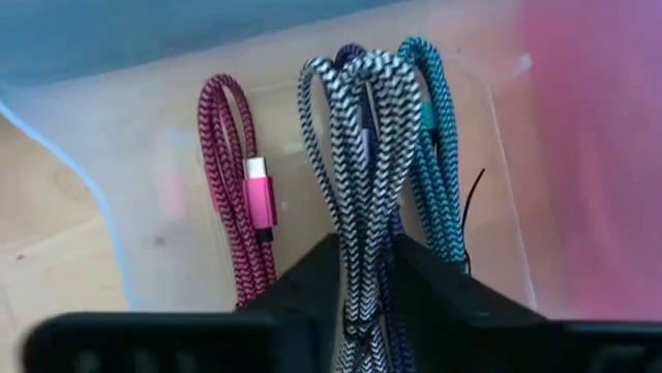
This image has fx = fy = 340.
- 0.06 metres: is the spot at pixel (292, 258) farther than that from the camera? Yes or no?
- yes
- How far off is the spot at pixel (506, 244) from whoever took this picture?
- ~13.9 centimetres
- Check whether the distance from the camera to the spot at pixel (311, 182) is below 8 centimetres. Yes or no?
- no
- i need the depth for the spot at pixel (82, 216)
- ~12.6 centimetres
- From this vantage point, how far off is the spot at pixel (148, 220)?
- ~12.8 centimetres
